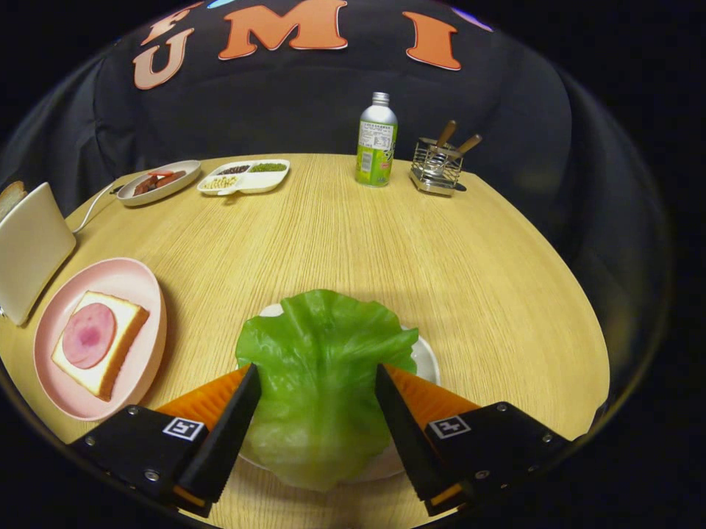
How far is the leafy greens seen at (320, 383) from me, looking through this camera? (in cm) Around 12.4 centimeters.
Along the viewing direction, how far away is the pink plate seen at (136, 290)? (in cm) The pink plate seen at (136, 290) sits about 17.0 centimeters away.
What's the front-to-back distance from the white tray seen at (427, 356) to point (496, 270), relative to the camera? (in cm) My estimate is 10.5 centimeters.
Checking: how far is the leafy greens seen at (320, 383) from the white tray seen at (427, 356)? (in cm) Just about 8.3 centimeters.
